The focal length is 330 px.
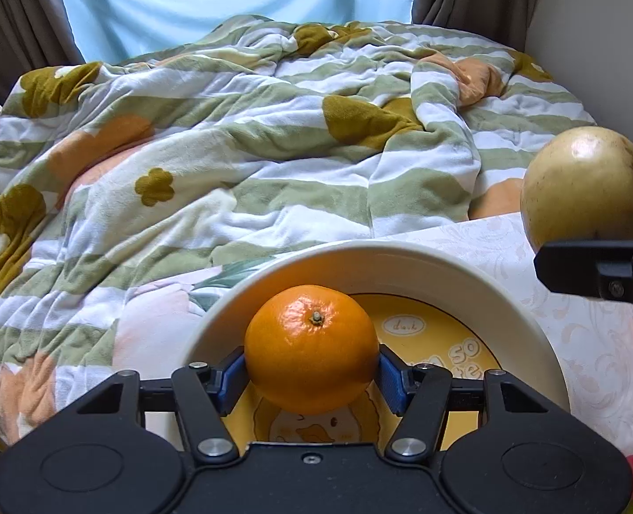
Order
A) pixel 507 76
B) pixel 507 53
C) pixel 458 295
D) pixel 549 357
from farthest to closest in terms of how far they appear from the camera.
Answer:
pixel 507 53, pixel 507 76, pixel 458 295, pixel 549 357

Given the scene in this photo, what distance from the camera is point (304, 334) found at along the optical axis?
0.118m

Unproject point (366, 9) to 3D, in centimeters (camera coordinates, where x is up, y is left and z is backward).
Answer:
(97.8, -19.8, -100.9)

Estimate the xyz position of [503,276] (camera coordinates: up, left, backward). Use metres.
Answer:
(-0.011, -0.120, -0.187)

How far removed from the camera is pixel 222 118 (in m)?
0.557

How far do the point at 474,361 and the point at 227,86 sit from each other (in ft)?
2.151

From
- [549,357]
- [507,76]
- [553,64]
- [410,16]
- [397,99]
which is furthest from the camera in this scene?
[410,16]

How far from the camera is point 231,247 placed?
42.3 centimetres

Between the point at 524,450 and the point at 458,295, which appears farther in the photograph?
the point at 458,295

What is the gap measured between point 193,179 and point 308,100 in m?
0.232

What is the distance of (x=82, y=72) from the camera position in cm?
52.1

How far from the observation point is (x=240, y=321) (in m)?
0.153

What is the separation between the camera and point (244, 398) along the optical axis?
0.151 m

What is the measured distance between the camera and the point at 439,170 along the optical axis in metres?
0.394

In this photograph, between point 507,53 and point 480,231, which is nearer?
point 480,231

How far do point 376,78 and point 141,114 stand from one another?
1.599 ft

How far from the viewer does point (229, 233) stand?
440 millimetres

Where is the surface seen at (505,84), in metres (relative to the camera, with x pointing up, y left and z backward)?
(0.441, -0.471, -0.639)

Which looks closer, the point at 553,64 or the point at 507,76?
the point at 507,76

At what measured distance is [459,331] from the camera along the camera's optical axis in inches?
6.40

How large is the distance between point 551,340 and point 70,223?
65.6 centimetres

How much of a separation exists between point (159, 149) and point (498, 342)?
0.536 meters

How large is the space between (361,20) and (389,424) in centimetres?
137.4
